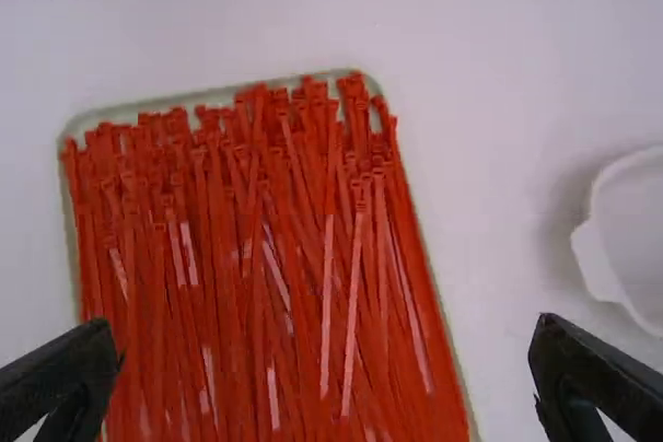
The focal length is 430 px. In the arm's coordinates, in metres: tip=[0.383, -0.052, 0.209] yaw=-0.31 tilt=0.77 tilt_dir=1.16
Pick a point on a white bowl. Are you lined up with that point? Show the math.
White bowl: at (619, 212)
Where the gripper would land if lowered straight down: (294, 324)
Gap right in the picture ≈ 0.283 m
Gap up in the picture ≈ 0.090 m
Picture right, in the arm's axes = (cos(yaw), sin(yaw)) = (cos(-0.31), sin(-0.31)) = (0.952, -0.305)
Picture up, in the arm's axes = (-sin(yaw), cos(yaw)) = (0.305, 0.952)
Move = gap right · picture right + gap up · picture up = 0.283 · (0.952, -0.305) + 0.090 · (0.305, 0.952) = (0.297, -0.001) m
New position = tip + move = (0.383, -0.052) + (0.297, -0.001) = (0.680, -0.053) m
Distance to move = √(0.297² + (-0.001)²) = 0.297 m
Lined up (within 0.02 m)? 0.297 ≥ 0.02, so no
